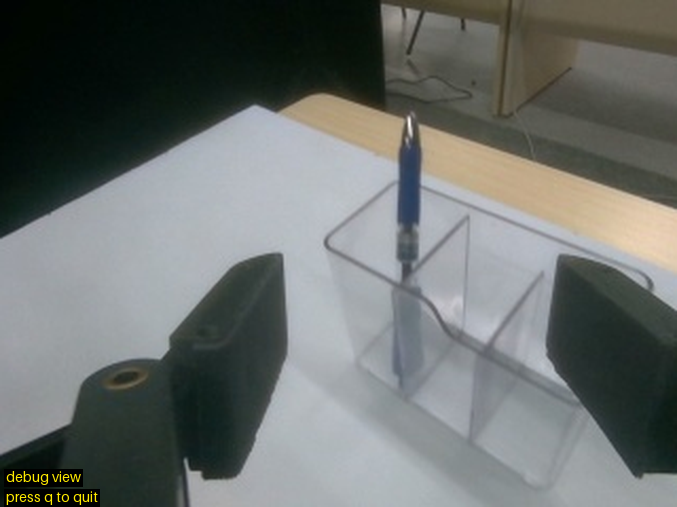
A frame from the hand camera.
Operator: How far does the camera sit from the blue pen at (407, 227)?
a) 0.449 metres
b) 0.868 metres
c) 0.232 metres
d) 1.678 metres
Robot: c)
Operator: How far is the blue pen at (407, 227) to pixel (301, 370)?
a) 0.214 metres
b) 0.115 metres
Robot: b)
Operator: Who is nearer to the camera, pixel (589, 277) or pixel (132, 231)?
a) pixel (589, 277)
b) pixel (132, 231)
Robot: a)
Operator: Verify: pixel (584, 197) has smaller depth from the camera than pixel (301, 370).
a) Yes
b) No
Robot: b)
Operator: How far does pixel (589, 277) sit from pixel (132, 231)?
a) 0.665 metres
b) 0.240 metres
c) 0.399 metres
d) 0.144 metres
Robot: c)
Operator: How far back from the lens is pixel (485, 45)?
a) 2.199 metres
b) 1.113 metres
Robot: a)
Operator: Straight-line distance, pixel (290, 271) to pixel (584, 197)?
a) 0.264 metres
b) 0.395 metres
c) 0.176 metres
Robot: a)
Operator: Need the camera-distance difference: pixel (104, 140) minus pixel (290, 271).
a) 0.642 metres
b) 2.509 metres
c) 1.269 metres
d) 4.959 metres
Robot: a)
